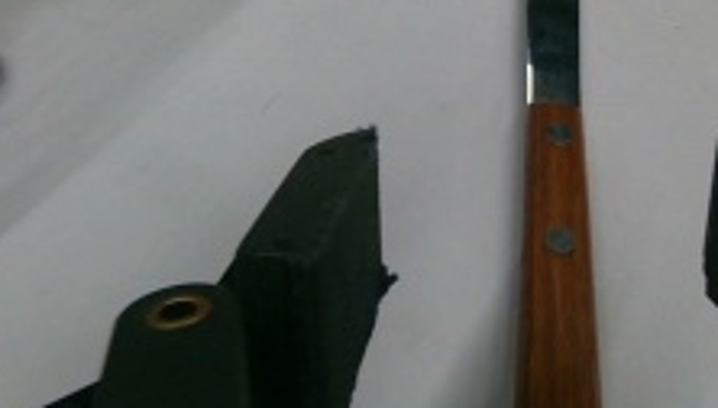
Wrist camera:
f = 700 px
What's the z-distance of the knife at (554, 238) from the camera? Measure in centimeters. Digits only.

14.0

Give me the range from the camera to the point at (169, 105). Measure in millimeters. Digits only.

174

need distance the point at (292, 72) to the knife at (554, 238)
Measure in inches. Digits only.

3.1

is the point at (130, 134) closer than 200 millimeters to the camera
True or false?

True

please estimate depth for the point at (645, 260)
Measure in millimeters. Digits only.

146

